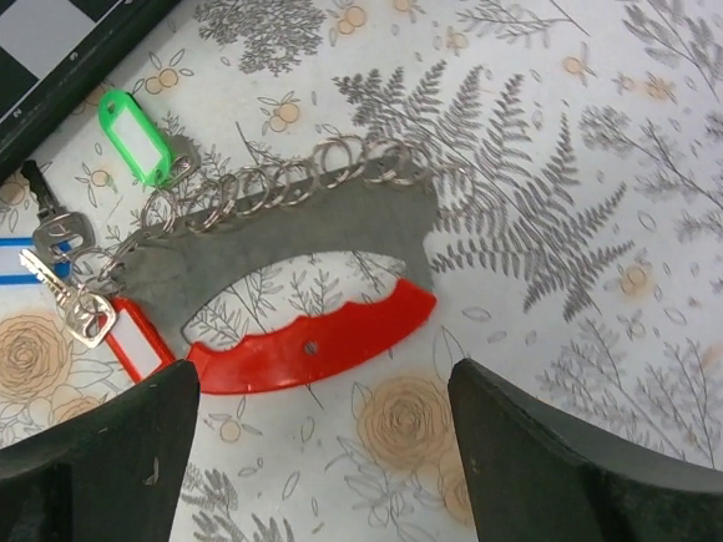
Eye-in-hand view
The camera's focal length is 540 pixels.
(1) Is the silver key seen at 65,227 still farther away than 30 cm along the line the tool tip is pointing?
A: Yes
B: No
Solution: B
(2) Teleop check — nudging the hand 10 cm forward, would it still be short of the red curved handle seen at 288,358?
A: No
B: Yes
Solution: A
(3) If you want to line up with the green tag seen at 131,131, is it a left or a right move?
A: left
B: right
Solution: A
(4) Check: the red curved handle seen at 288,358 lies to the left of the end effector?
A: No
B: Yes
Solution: B
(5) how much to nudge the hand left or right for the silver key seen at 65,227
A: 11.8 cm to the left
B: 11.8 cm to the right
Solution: A
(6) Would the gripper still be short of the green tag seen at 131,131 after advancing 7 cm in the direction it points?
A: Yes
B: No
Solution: A
